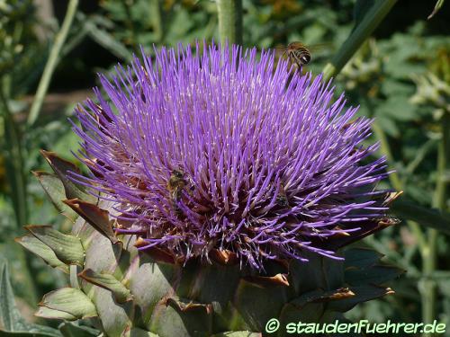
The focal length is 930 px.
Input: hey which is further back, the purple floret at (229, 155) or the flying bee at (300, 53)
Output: flying bee
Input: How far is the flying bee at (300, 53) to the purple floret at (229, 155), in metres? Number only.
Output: 0.076
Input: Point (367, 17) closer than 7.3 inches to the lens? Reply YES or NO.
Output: NO
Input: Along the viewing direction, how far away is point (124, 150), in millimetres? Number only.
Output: 340
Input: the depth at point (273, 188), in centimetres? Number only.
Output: 32.9
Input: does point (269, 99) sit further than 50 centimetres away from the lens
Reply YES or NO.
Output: NO
